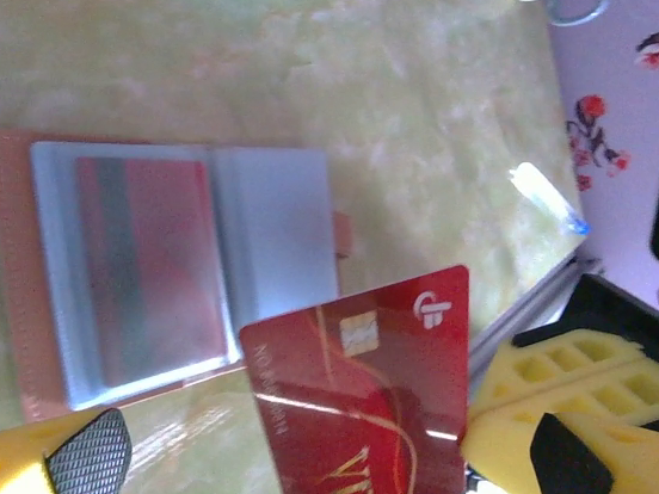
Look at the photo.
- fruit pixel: Not in view
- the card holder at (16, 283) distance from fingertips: 13 cm
